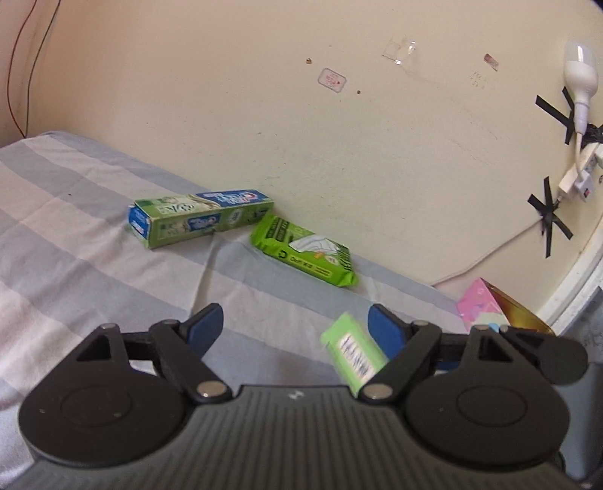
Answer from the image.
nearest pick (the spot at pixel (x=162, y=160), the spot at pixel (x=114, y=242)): the spot at pixel (x=114, y=242)
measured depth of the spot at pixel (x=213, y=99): 337 mm
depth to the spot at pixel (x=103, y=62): 292 mm
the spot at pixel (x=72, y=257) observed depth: 177 mm
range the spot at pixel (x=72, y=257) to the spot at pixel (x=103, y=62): 334 mm
